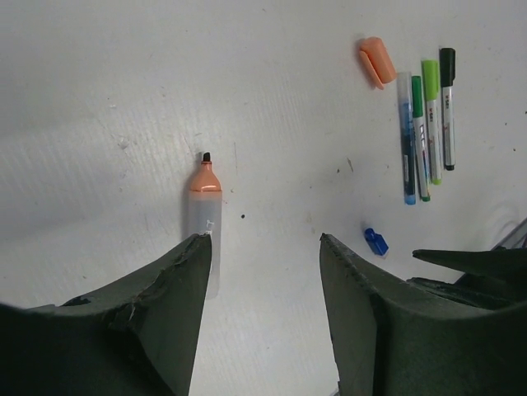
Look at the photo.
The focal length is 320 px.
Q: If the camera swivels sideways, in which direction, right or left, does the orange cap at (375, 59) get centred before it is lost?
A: right
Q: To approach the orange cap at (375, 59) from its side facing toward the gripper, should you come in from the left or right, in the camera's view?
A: left
